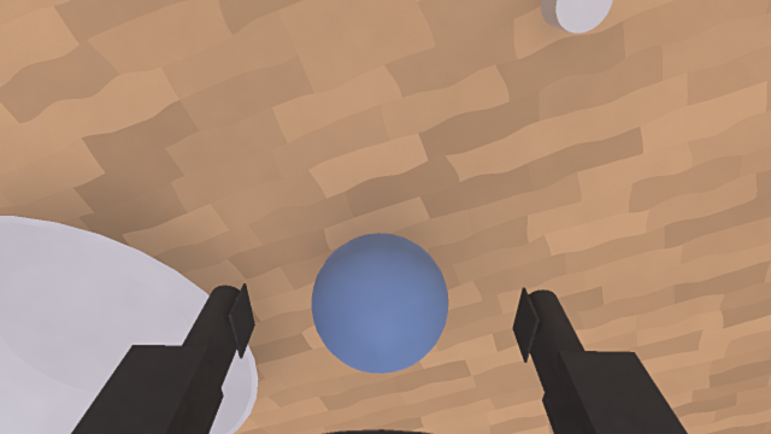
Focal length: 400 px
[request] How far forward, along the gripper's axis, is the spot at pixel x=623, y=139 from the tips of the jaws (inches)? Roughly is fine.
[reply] roughly 2 in
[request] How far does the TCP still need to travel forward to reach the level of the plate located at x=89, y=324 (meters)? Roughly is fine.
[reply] roughly 0.03 m
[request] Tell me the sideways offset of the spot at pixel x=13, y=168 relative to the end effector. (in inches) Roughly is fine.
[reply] 6 in left
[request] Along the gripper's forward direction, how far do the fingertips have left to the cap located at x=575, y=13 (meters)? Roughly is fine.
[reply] roughly 0.03 m
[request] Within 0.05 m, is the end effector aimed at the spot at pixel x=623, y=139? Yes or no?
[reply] no
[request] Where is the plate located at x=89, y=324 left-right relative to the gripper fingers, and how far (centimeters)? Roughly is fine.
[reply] 15 cm left
